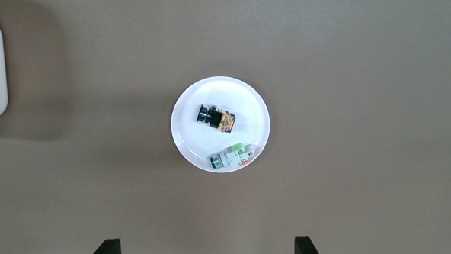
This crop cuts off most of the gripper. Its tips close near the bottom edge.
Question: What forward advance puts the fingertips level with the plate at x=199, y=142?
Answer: 41 centimeters forward.

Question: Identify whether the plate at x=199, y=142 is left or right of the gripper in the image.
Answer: My answer: left.

